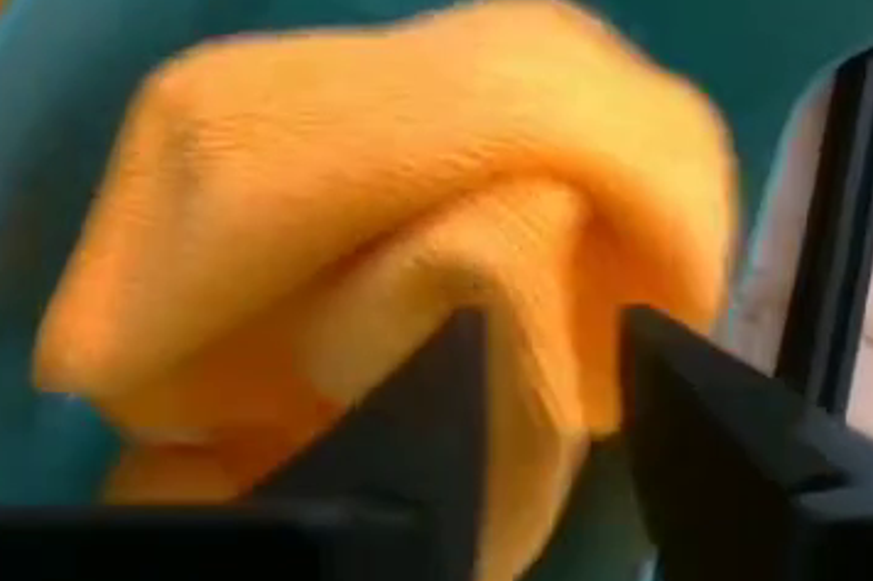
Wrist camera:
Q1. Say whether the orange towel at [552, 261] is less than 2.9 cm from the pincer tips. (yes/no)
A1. Yes.

